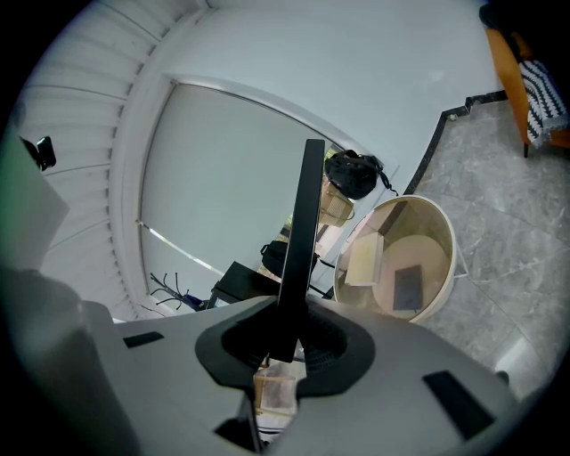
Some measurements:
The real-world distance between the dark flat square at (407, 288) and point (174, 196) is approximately 211.0 cm.
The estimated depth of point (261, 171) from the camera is 113.4 cm.
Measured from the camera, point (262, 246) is 136.4 cm away.
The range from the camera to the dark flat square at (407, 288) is 50.7 cm.
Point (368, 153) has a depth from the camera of 86.5 cm.
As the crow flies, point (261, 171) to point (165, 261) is 185.2 cm.
